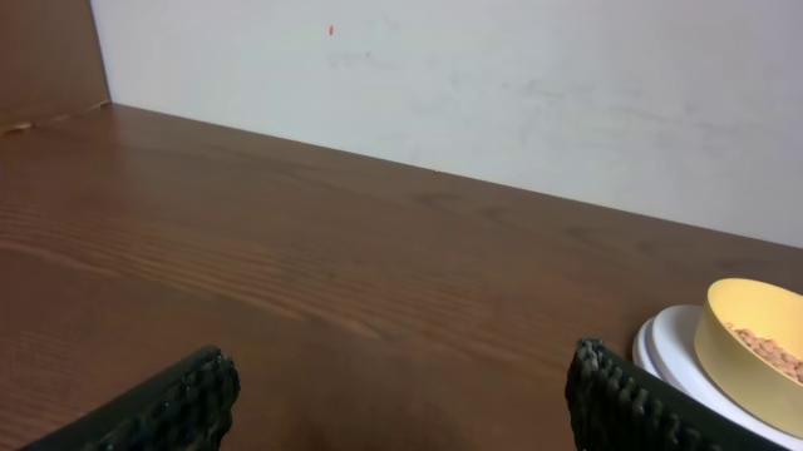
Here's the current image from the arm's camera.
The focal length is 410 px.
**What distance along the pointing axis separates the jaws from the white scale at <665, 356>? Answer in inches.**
6.4

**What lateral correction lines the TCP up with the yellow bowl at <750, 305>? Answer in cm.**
27.8 right

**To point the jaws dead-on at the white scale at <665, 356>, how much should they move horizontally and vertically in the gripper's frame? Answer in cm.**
19.9 right, 15.1 down

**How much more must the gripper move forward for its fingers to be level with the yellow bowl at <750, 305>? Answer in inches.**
7.6

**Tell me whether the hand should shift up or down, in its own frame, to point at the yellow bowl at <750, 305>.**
down

